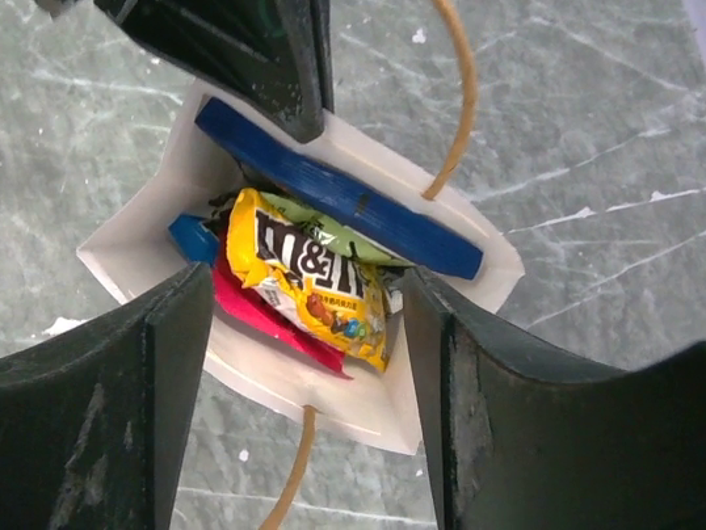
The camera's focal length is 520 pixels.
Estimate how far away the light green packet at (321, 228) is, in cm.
24.9
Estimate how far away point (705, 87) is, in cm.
47.7
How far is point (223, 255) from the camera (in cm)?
24.0
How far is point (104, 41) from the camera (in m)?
0.409
